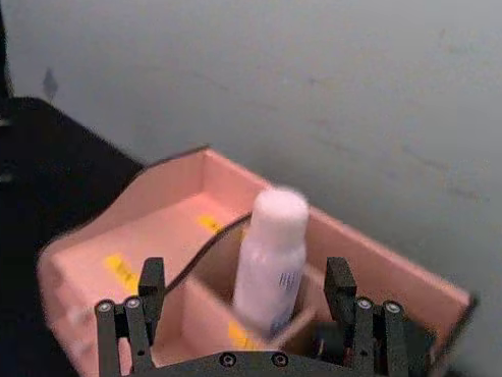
1. how wide the bottle near [270, 256] is?
About 4.4 centimetres
2. length the bottle near [270, 256] please
About 10.0 centimetres
3. Camera distance of the bottle near [270, 256]?
About 25.4 centimetres
